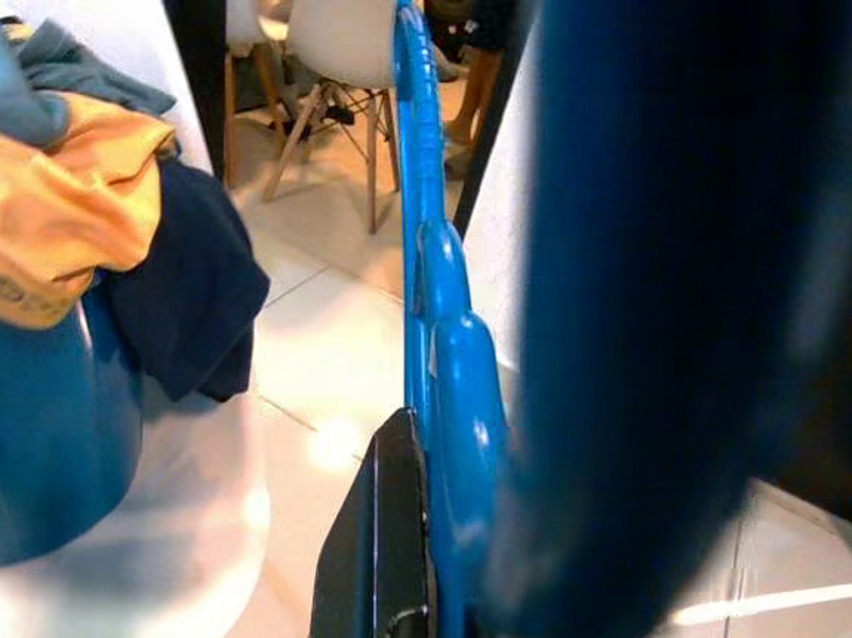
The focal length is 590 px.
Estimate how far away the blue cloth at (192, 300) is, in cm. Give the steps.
Physical size ≈ 13.1 cm
Edges: (156, 378), (235, 209)
Size in pixels = √((235 - 156)² + (378 - 209)²) = 187 px
Depth = focal length · physical size / size in pixels = 590 · 13.1 / 187 = 41.3 cm
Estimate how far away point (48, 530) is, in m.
0.475
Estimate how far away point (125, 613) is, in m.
0.467
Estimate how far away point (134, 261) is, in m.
0.325
